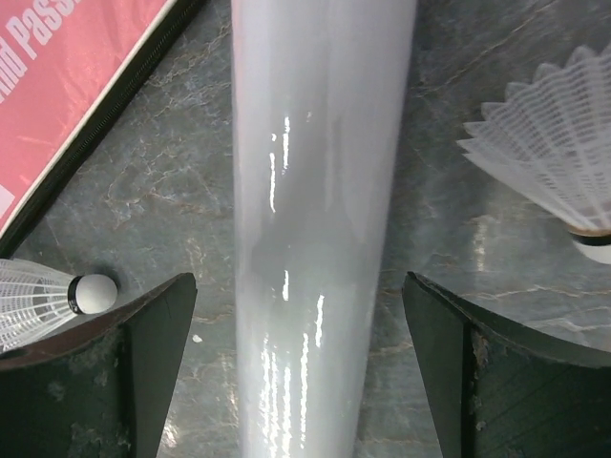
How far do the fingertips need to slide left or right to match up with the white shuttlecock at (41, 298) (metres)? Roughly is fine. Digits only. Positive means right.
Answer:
-0.17
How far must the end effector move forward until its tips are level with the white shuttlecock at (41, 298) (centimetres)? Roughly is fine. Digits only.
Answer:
4
